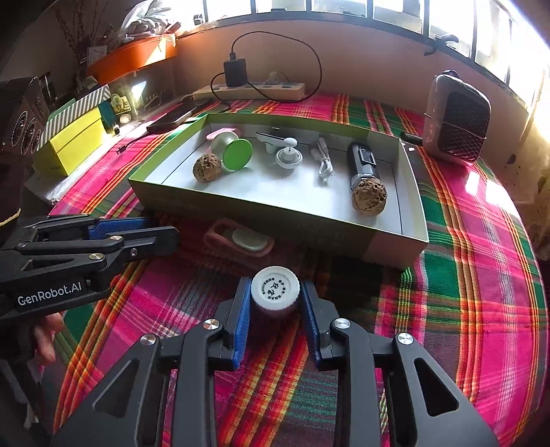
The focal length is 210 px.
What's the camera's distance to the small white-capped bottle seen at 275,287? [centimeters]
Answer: 11.0 cm
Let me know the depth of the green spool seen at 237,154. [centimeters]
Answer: 19.5 cm
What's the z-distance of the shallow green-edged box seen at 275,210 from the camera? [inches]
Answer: 4.9 in
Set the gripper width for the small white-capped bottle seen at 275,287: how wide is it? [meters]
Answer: 0.026 m
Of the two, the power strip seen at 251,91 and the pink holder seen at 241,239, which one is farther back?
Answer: The power strip
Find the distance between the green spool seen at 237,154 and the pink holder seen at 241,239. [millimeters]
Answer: 105 mm
